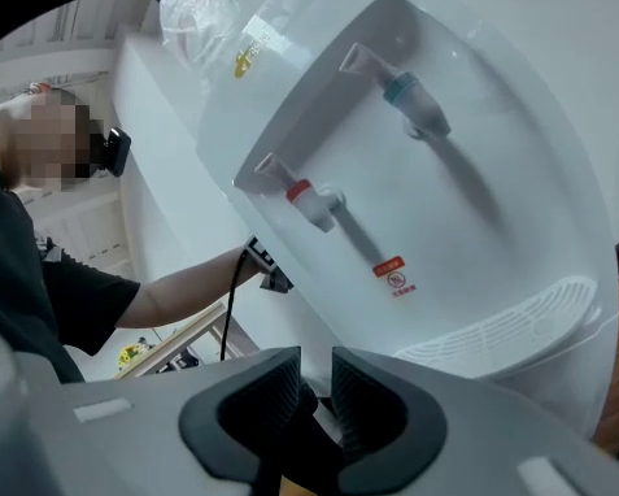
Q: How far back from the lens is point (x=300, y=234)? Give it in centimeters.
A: 21.4 cm
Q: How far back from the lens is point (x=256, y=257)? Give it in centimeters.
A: 31.6 cm
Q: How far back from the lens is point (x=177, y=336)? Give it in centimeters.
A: 88.6 cm
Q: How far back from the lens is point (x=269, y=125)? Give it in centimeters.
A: 16.1 cm
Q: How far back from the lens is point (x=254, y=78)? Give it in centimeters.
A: 14.7 cm
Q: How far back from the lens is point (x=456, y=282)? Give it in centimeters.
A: 15.4 cm
